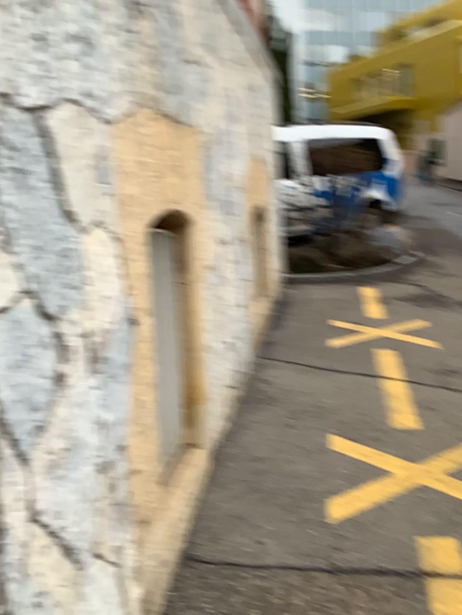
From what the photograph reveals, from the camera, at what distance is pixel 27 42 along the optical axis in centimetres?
158

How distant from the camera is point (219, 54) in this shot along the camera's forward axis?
13.4 feet

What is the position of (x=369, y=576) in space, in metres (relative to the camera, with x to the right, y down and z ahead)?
(0.47, 0.91, 2.84)

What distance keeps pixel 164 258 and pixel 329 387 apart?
82.4 inches

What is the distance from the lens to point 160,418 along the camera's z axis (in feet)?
9.60

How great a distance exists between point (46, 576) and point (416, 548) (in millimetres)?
1722

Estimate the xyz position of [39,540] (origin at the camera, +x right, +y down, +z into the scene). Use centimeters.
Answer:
(-37, 45, 164)

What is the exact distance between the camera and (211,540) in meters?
3.10

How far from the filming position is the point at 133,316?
7.96 feet

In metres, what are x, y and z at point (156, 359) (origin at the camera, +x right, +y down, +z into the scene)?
(-0.26, 0.19, 2.97)

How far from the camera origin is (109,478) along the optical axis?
2099mm

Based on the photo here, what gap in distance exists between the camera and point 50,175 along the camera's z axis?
5.67ft

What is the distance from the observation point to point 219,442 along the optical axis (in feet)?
13.2

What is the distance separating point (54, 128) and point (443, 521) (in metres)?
2.25

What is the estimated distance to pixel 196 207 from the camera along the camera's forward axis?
3.34 metres
